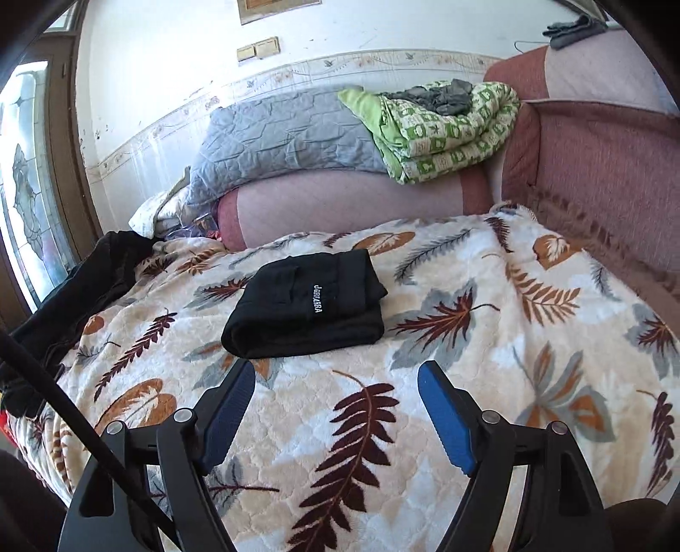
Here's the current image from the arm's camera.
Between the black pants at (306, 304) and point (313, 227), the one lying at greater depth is point (313, 227).
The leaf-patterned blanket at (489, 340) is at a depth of 23.7 centimetres.
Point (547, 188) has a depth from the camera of 48.0 centimetres.
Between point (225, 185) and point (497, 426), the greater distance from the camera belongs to point (225, 185).
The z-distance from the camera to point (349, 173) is 62.8 centimetres.
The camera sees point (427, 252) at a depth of 44.8 centimetres.
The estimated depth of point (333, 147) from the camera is 58.4 centimetres.
